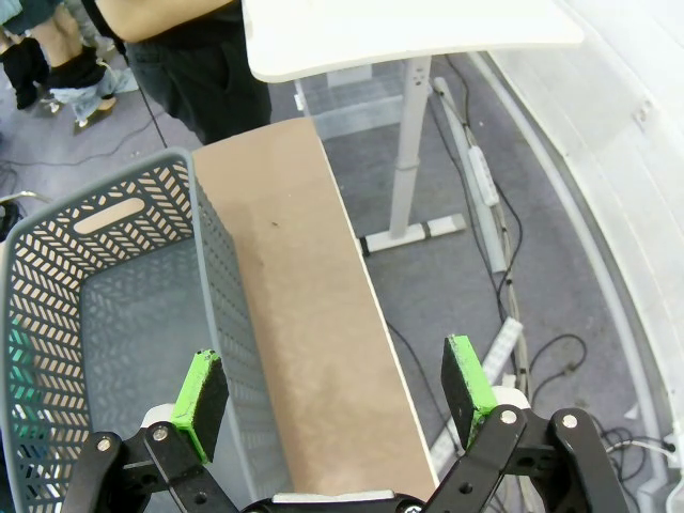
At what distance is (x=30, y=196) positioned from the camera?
1.483 metres

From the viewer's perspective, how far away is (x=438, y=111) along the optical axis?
1.589 metres

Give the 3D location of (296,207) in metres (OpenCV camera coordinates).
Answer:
(-0.047, -0.062, 0.403)

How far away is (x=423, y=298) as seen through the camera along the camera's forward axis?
127.9 cm

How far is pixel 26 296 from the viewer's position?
11.40 inches

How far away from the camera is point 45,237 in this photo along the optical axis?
30.9 centimetres

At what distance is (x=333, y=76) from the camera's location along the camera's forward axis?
1639 millimetres

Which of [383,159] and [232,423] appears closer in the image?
[232,423]

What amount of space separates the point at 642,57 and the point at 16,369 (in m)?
1.441

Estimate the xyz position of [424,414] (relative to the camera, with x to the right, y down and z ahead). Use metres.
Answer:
(0.258, 0.455, 1.132)

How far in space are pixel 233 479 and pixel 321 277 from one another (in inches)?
8.12

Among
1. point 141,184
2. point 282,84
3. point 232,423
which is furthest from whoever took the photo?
point 282,84

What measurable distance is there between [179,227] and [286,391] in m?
0.195

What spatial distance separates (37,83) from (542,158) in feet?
10.799

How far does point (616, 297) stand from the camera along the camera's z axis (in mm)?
1190

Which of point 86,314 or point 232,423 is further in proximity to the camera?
point 86,314

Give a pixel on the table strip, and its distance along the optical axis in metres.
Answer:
(310, 322), 0.355 metres

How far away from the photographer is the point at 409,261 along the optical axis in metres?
1.334
